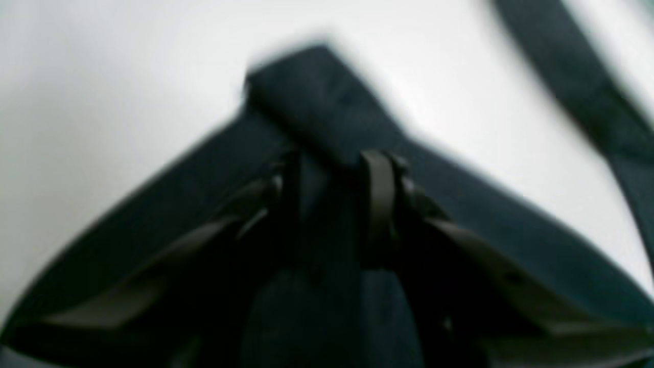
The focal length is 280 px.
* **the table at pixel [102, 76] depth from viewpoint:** 11.9 cm
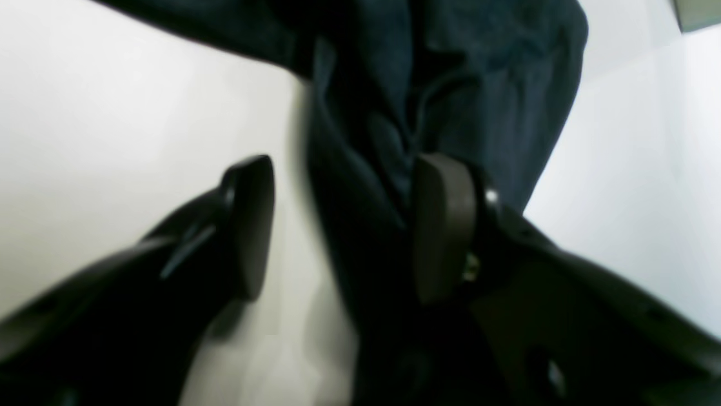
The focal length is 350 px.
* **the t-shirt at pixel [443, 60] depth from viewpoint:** 16.3 cm
